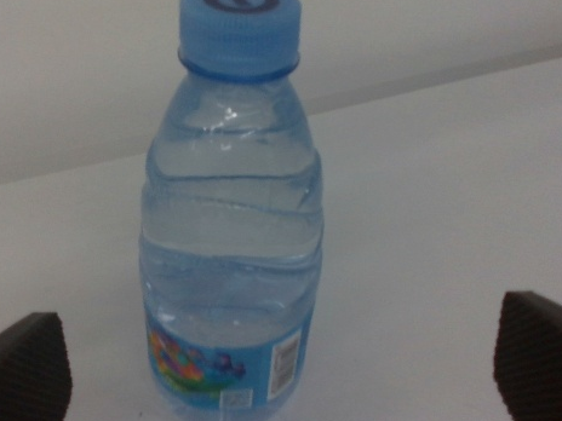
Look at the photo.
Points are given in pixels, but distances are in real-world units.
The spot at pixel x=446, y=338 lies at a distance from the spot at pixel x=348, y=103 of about 263 millimetres.
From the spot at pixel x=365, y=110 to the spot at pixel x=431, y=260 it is 171 millimetres.
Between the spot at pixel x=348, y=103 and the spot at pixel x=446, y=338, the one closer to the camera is the spot at pixel x=446, y=338.
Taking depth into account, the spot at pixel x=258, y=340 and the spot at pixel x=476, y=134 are 300 millimetres apart.
